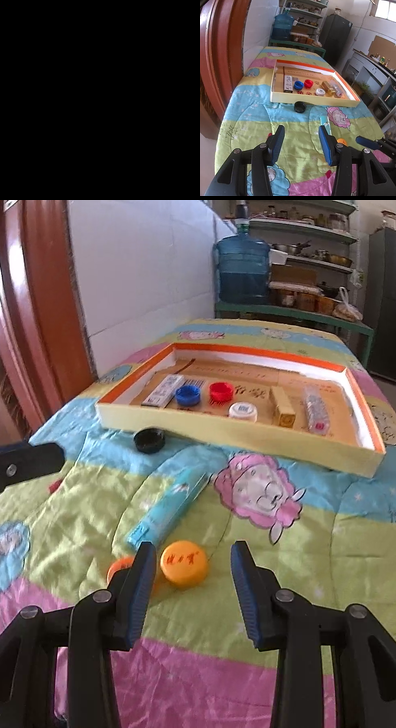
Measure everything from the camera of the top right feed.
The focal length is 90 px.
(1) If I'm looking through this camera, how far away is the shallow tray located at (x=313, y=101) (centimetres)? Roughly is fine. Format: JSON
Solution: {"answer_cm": 24}
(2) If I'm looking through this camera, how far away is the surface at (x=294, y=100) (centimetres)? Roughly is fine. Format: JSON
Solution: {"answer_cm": 23}
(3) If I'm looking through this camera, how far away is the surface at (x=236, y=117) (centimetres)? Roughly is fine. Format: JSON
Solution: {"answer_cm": 16}
